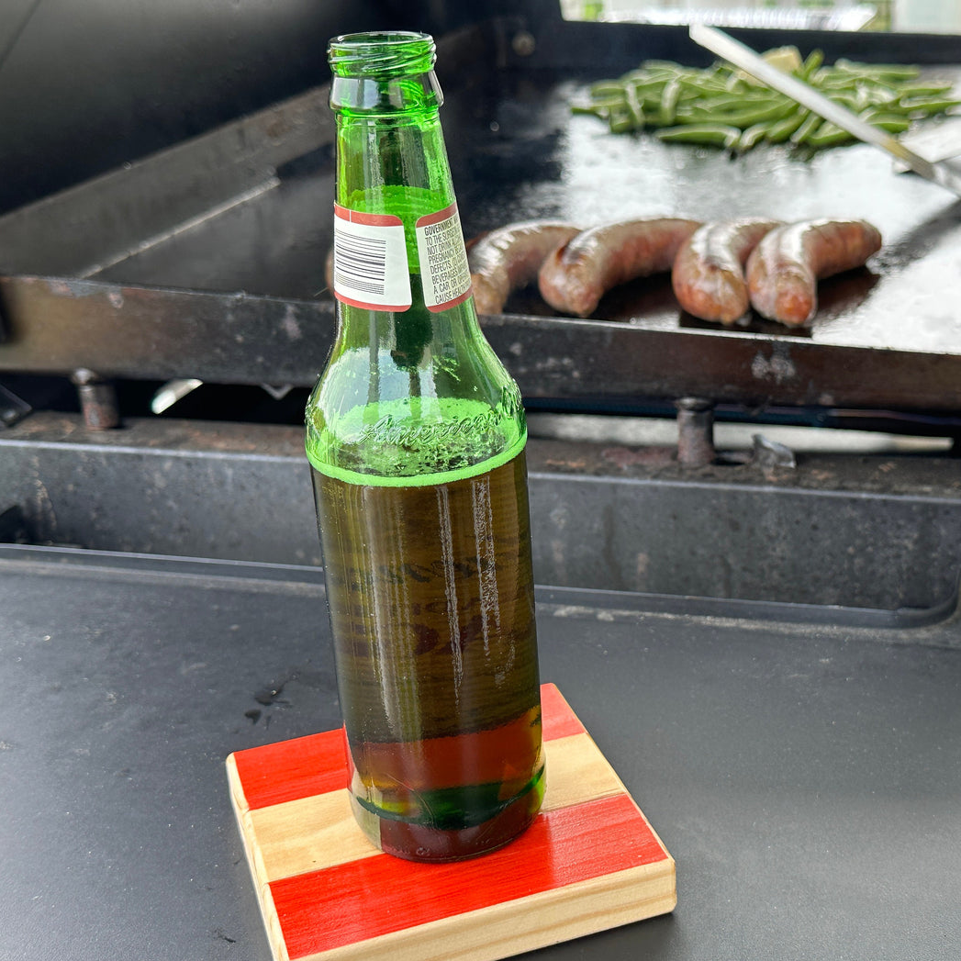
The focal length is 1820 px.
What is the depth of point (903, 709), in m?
0.670
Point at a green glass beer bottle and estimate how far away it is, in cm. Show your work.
Position in the image: (419, 490)
Edges: (385, 32), (452, 854)
Size in the image = √((452 - 385)² + (854 - 32)²) = 825 px
Physical size ≈ 25.0 cm
Depth = focal length · physical size / size in the image = 1820 · 25.0 / 825 = 55.2 cm
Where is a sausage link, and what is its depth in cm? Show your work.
Position in the image: (609, 261)
Edges: (540, 292), (699, 222)
Size in the image = √((699 - 540)² + (292 - 222)²) = 174 px
Physical size ≈ 7.5 cm
Depth = focal length · physical size / size in the image = 1820 · 7.5 / 174 = 78.4 cm
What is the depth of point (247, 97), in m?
1.022
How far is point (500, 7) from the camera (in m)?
1.419
